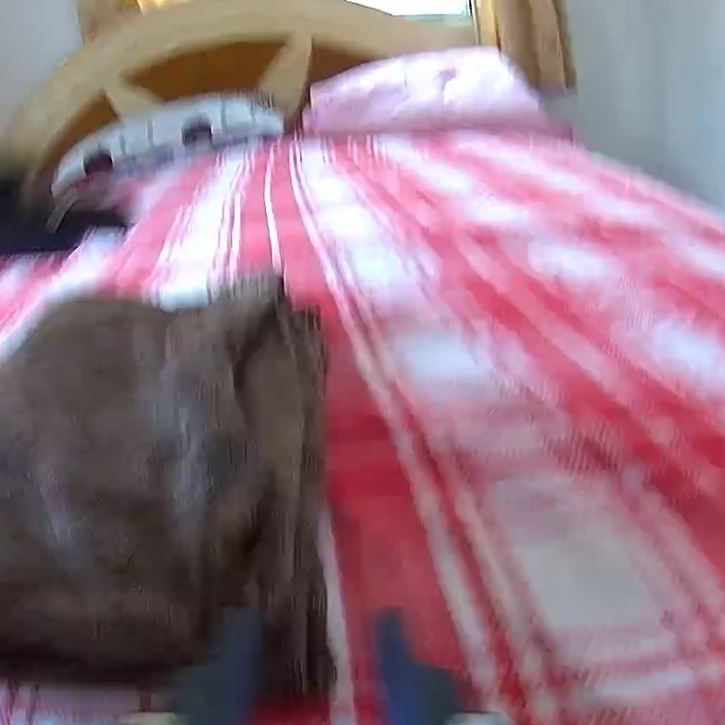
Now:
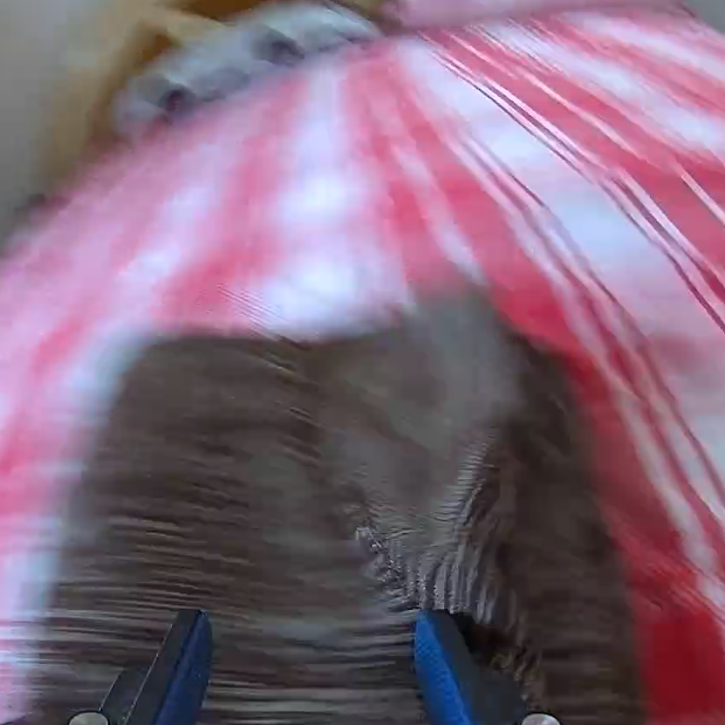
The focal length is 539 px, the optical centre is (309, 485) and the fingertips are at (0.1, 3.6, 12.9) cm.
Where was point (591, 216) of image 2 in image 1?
[378, 265]
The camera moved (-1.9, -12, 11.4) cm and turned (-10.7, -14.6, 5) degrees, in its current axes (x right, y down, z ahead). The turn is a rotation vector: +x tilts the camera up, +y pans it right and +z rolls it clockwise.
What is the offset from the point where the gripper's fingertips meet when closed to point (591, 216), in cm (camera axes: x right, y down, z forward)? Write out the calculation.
Match in image 1: (378, 265)
Lens distortion: too large to triangulate
Estimated depth: about 24.1 cm
Right of the camera: about 15.6 cm
Down from the camera: about -14.9 cm
Offset = (right, down, depth) - fingertips = (15.6, -14.9, 24.1) - (0.1, 3.6, 12.9) = (15.5, -18.5, 11.2) cm
Would the fingertips close on that exact spot? no
